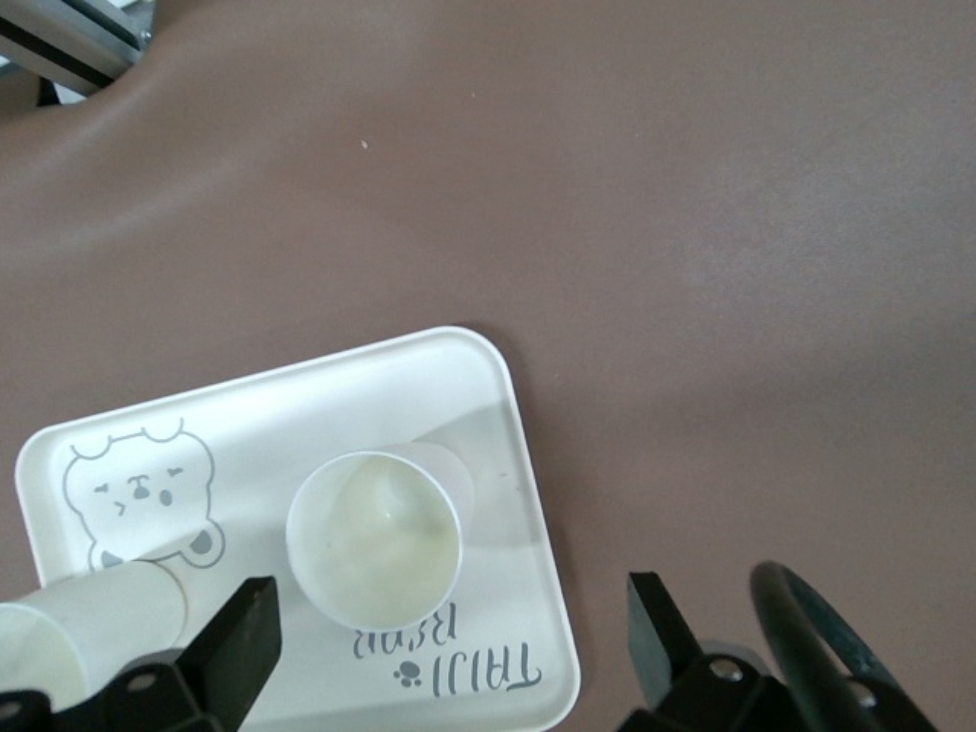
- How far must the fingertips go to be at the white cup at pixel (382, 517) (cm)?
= 17.9
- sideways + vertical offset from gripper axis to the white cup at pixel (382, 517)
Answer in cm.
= 5.0 left, 4.4 down
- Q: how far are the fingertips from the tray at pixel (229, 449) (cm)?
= 23.4
